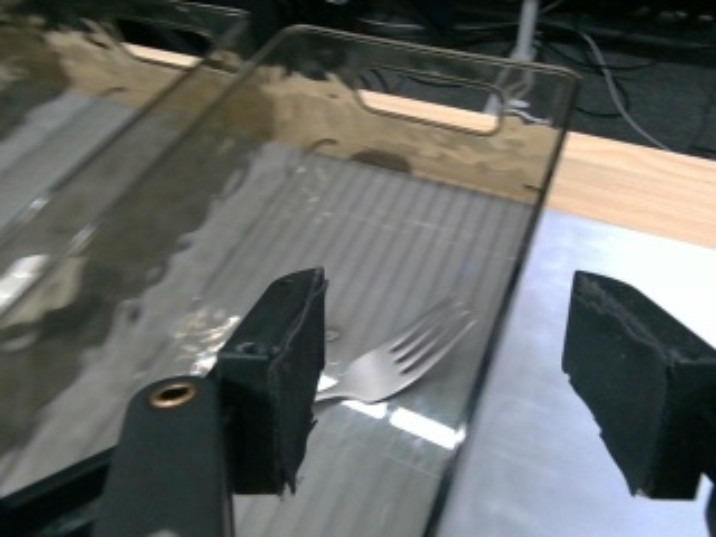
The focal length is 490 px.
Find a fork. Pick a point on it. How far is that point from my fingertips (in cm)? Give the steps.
Where the fingertips would meet: pixel (435, 306), depth ≈ 11.2 cm
Fork: pixel (383, 372), depth ≈ 21.6 cm
Forward = object depth - fingertip depth = 21.6 - 11.2 = 10.4 cm
Right of the fingertips ≈ -1.5 cm
Down from the fingertips ≈ 3.7 cm
Total distance = √(forward² + right² + down²) = √(10.4² + (-1.5)² + 3.7²) = 11.1 cm
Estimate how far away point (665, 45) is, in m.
1.463
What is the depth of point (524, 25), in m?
1.387
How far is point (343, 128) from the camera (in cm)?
29.5
